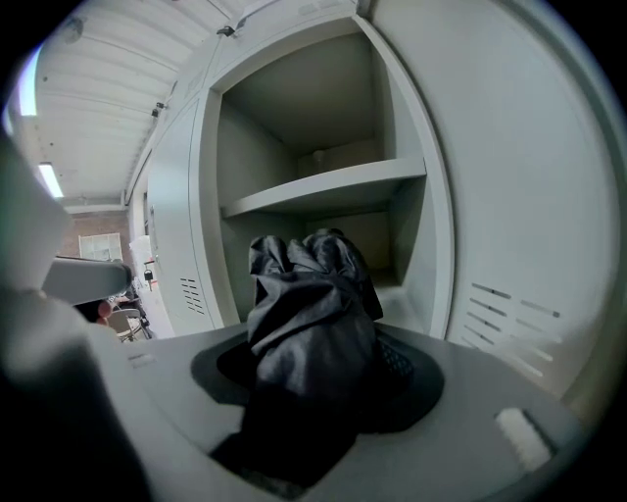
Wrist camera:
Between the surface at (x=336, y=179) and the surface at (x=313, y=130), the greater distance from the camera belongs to the surface at (x=313, y=130).
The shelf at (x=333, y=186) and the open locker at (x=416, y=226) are 130mm apart.
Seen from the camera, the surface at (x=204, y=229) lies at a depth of 167mm.
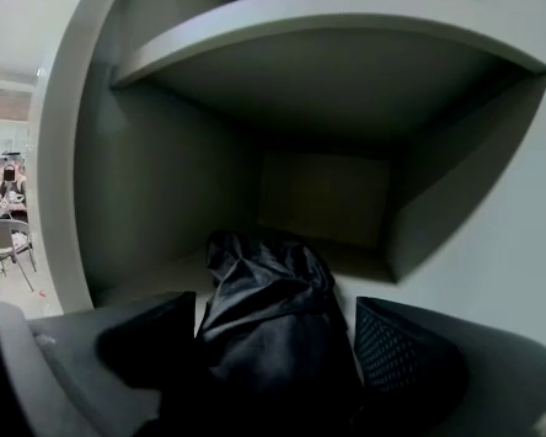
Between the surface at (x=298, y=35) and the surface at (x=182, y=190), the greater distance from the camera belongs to the surface at (x=182, y=190).
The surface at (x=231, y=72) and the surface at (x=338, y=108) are 123mm apart.
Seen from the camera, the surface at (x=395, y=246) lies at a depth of 254mm.
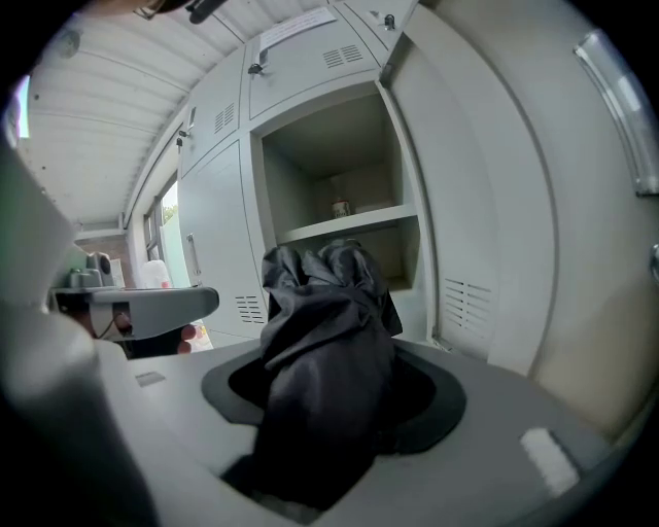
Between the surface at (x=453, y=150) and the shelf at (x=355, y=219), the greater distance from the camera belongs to the shelf at (x=355, y=219).
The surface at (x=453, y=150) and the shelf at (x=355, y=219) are 172mm apart.
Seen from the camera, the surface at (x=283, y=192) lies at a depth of 360mm.
